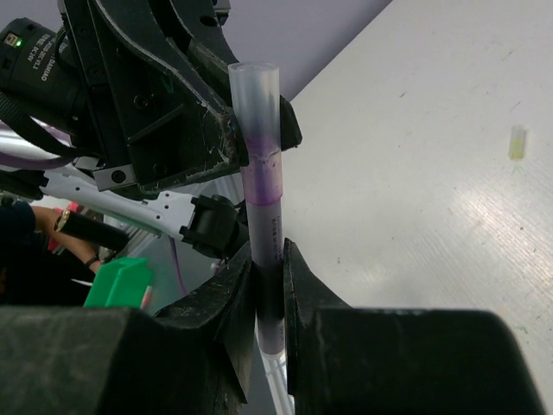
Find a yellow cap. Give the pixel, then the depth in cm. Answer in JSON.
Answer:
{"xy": [518, 143], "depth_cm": 39.4}

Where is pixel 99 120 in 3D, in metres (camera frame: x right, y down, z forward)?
(-0.089, -0.041, 0.163)

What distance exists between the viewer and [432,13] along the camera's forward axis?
1.878ft

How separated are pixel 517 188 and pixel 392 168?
16.1 cm

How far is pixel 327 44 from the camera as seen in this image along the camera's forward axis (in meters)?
0.71

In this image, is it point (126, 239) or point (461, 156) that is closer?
point (461, 156)

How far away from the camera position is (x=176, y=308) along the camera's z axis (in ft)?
0.25

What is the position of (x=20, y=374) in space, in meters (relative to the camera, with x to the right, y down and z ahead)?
(-0.024, 0.016, 0.031)

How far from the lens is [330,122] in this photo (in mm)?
626

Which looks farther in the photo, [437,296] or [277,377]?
[277,377]

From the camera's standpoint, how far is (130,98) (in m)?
0.15

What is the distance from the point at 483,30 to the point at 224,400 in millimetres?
595

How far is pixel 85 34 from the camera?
0.482 ft

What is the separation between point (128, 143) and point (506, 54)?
0.51 m

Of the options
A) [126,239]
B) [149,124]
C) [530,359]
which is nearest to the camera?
[149,124]

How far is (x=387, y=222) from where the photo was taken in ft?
1.52

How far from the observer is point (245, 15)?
2.069 feet

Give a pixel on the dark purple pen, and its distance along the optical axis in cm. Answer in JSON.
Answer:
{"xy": [266, 225], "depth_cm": 11.5}

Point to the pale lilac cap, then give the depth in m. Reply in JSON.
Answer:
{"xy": [255, 104], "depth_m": 0.088}

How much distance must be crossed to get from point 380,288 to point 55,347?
0.43 m
